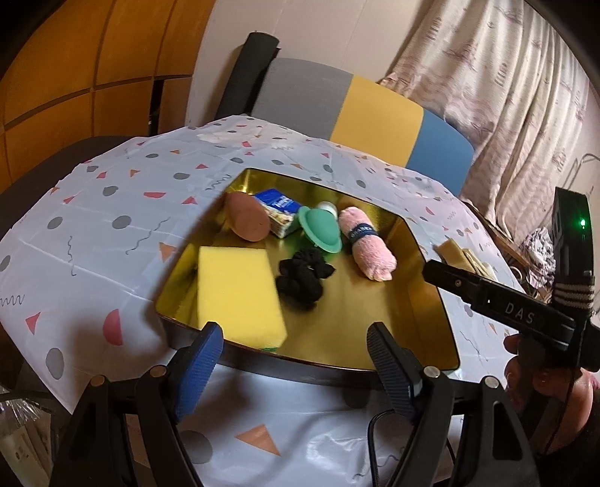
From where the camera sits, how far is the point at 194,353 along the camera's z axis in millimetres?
83

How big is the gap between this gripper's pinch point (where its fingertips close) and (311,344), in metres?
0.092

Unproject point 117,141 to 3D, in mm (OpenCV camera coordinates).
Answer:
(-499, -338, 434)

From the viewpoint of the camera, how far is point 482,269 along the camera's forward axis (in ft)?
1.278

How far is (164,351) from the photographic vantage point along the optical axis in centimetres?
16.1

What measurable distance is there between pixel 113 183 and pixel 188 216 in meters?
0.191

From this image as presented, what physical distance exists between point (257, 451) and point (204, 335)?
0.378ft

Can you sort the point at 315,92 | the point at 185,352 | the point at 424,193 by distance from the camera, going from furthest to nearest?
the point at 315,92 > the point at 424,193 > the point at 185,352

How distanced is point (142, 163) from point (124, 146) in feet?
0.486

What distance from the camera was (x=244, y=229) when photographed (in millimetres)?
272

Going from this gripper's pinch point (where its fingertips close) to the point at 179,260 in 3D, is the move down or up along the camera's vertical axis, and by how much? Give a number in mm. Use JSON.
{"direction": "up", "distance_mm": 35}

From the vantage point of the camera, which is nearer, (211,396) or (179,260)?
(211,396)

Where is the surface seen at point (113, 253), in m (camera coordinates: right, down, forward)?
(-0.215, -0.009, 0.211)

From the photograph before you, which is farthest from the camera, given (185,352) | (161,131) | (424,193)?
(161,131)

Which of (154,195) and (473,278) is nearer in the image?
(473,278)

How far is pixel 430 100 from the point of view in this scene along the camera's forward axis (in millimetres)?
836

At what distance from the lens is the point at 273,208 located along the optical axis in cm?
29.9

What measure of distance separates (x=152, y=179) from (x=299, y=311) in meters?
0.340

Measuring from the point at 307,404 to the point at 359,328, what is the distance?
0.105 m

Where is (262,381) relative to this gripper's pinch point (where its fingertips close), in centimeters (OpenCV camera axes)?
(-2.7, 6.5, 4.1)

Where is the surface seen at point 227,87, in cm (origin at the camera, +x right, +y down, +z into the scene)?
(-34.2, -88.9, 89.2)

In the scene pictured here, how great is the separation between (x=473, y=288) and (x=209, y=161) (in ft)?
1.598

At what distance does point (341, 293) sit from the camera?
268 millimetres

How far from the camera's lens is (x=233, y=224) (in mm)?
266

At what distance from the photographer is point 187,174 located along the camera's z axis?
372 millimetres

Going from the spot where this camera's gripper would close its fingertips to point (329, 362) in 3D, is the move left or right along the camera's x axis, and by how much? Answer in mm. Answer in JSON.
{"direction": "right", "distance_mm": 33}
